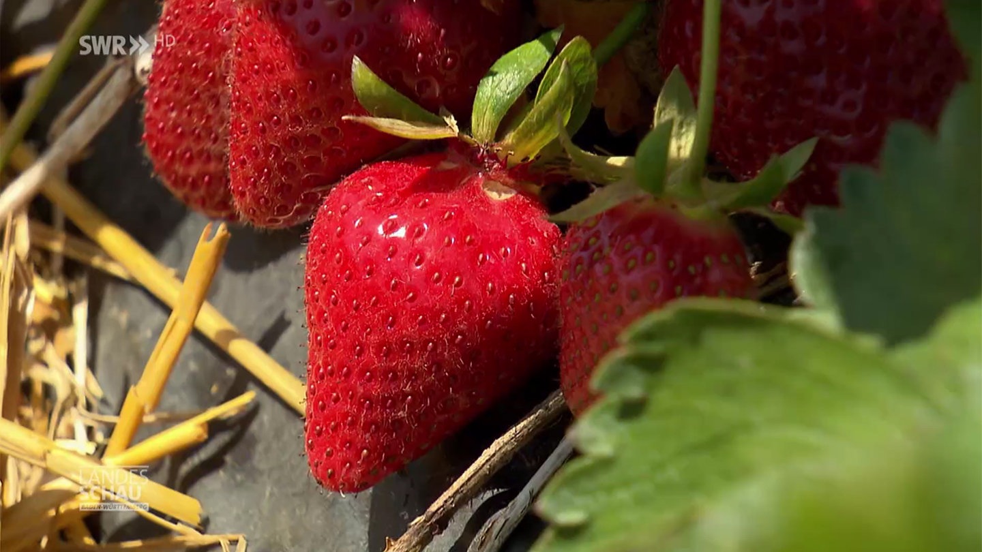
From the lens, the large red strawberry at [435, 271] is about 165 mm away.
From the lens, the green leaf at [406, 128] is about 168 mm away.
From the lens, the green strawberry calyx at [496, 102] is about 166 mm away.
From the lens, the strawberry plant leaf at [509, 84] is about 166 mm away.
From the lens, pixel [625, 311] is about 150 mm away.
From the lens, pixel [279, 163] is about 183 mm away.
